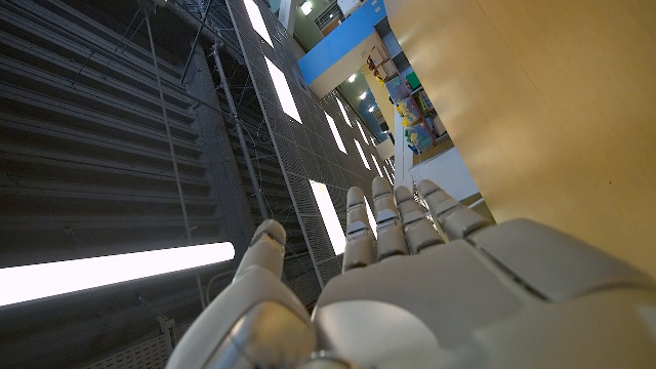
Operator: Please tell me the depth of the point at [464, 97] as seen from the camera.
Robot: Roughly 2.2 ft.
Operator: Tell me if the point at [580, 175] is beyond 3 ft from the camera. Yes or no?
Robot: No.
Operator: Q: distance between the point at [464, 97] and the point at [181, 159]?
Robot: Roughly 9.9 ft.
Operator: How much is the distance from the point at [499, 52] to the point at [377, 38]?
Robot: Roughly 19.5 ft.
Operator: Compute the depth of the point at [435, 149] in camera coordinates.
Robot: Roughly 15.6 ft.
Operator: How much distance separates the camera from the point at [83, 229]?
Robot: Roughly 5.7 ft.
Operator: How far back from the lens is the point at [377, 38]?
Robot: Roughly 17.6 ft.
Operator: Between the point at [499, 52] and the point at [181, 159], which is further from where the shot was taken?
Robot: The point at [181, 159].
